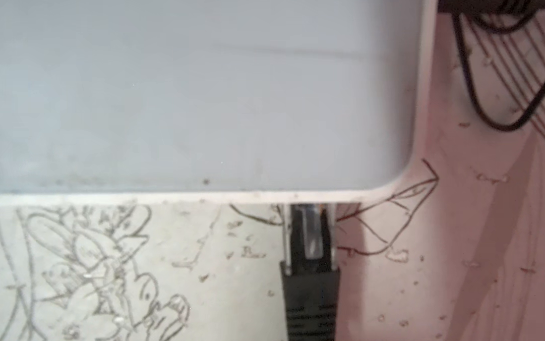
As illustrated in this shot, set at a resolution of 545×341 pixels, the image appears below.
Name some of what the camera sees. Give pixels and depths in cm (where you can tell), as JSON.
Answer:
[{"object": "white switch", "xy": [122, 44], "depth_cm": 5.9}, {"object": "black plug", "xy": [308, 248]}]

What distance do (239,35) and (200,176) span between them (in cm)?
2.4

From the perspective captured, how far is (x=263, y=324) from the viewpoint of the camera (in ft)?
0.307

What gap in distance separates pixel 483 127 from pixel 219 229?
75 millimetres

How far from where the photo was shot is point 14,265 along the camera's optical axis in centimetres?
8.8

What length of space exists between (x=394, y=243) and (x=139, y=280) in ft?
0.222

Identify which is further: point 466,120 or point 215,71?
point 466,120

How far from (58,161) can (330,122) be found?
47 millimetres

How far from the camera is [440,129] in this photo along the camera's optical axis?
8.7cm

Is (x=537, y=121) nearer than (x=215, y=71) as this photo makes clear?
No

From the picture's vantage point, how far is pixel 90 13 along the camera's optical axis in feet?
0.192

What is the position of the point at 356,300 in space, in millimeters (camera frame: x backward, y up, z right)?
(-94, -35, 24)

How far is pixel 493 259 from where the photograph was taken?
0.095 meters

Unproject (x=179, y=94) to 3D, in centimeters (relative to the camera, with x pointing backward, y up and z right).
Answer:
(-6.0, 1.2, -1.5)

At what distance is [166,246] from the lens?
8.9 cm

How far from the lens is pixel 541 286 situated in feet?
0.318

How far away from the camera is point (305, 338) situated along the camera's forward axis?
0.076 meters
